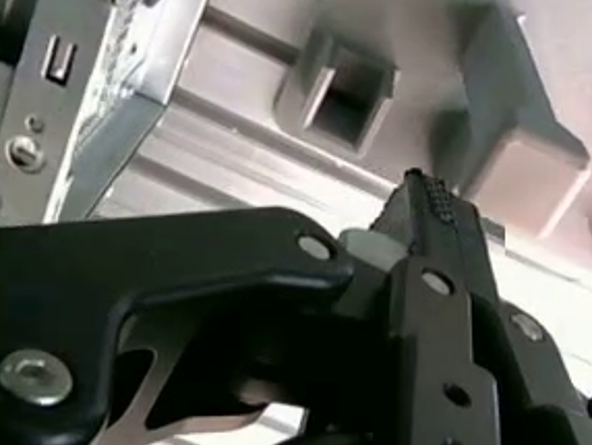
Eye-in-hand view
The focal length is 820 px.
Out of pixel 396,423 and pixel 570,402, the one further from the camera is pixel 570,402.
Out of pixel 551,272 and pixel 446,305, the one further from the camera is pixel 551,272.
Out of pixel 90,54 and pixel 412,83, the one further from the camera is pixel 412,83.
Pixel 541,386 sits 11.0 centimetres from the camera.
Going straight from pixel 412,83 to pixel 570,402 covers 26.0 centimetres.
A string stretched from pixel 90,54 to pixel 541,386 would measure 13.0 centimetres.
